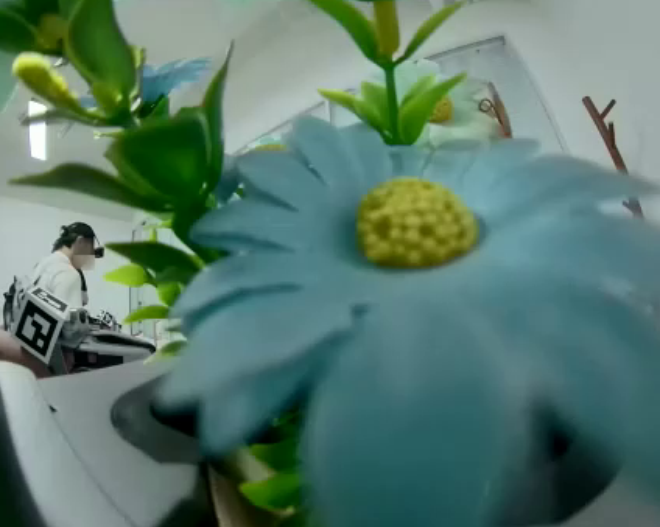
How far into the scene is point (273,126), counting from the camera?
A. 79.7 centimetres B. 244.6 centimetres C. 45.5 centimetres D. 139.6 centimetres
D

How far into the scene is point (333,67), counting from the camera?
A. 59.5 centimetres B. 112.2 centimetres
B

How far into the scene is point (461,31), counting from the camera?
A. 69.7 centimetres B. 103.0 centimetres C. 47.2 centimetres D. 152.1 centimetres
A

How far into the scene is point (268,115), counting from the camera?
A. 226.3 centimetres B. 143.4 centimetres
B

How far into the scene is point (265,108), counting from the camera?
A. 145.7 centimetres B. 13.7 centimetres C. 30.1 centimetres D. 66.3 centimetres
A

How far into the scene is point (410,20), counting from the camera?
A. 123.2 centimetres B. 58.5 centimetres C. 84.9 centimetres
C

